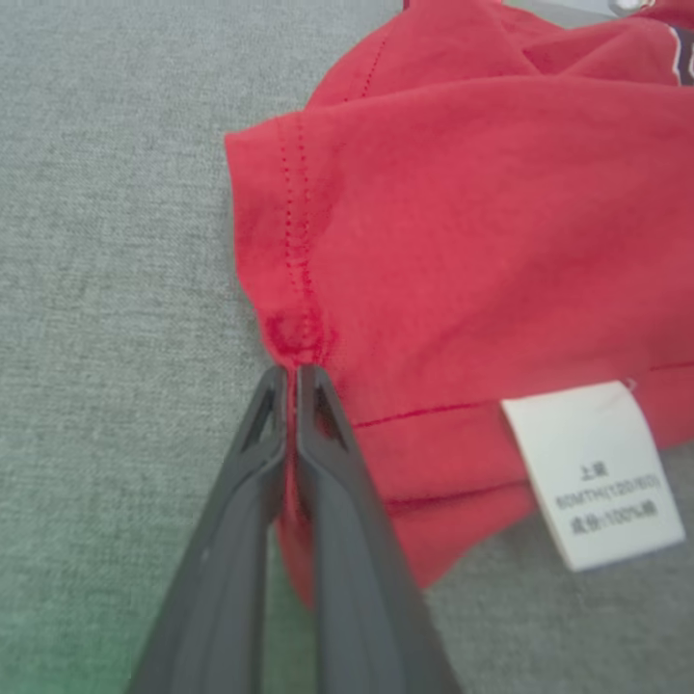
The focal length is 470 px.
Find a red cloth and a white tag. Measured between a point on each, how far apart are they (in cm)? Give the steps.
Red cloth: at (445, 256), depth ≈ 11.5 cm
White tag: at (582, 427), depth ≈ 9.8 cm
Offset across the image ≈ 4.6 cm
Depth offset = 11.5 - 9.8 = 1.7 cm
Distance = √(offset across the image² + depth offset²) = √(4.6² + 1.7²) = 4.9 cm
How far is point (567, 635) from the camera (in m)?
0.091
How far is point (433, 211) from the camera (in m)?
0.119
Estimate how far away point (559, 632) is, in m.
0.091
